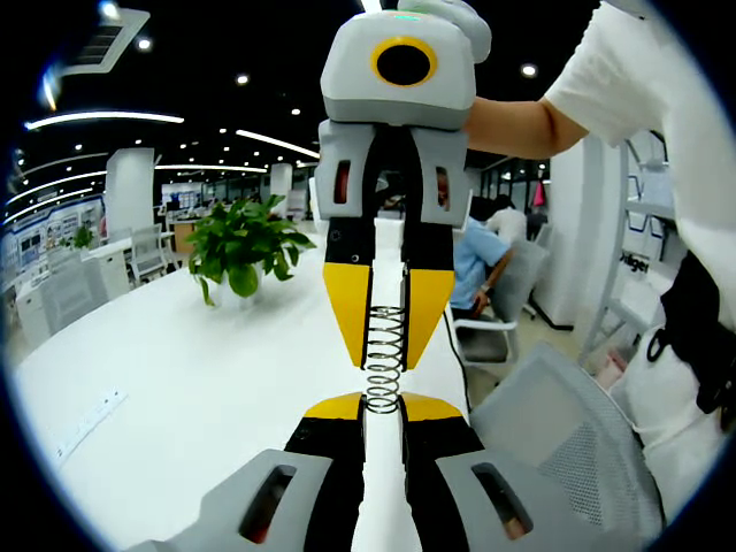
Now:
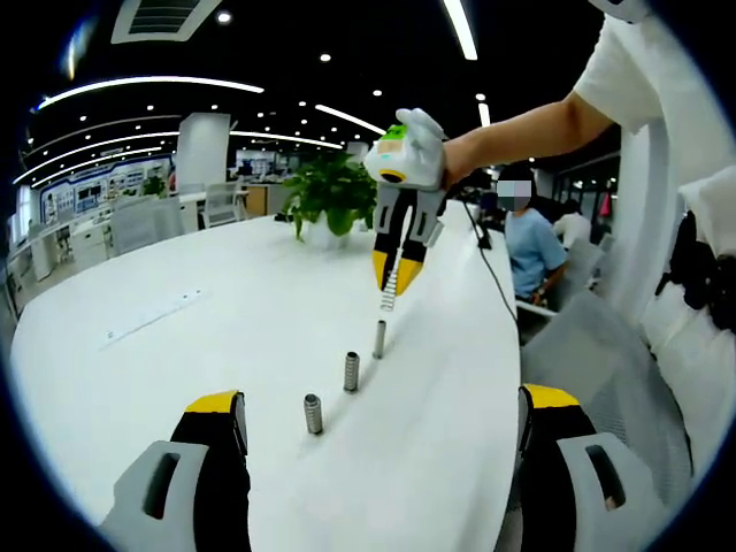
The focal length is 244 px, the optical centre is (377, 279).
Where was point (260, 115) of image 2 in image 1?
[183, 146]
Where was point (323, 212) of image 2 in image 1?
[225, 272]
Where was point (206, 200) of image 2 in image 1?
[132, 248]
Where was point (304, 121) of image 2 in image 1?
[226, 148]
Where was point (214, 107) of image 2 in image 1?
[138, 142]
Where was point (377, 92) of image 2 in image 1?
[296, 111]
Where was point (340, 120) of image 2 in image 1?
[262, 143]
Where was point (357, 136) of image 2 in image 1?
[279, 158]
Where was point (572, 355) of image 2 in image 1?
[531, 427]
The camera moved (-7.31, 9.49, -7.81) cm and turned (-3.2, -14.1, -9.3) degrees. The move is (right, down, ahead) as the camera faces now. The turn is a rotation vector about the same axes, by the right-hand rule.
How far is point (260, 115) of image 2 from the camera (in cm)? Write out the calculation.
Match in image 1: (183, 146)
Lens distortion: too large to triangulate
Estimated depth ≈ 455.7 cm
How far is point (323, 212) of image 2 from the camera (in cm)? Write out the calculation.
Match in image 1: (225, 272)
Lens distortion: too large to triangulate
Estimated depth ≈ 69.6 cm
